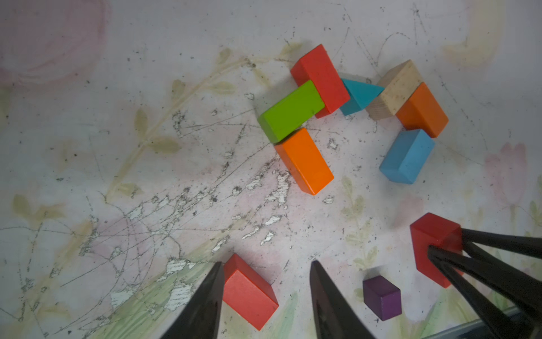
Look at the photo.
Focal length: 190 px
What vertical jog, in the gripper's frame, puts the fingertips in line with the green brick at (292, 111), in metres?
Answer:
0.049 m up.
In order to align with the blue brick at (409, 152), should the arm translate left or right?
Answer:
Right.
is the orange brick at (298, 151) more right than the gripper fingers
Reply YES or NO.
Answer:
YES.
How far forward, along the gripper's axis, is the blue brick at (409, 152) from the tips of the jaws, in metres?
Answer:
0.143 m.
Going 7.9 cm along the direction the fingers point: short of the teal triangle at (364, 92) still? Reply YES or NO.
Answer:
YES.
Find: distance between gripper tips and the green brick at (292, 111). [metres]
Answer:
0.137 m.
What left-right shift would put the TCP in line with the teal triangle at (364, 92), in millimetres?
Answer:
103 mm right.
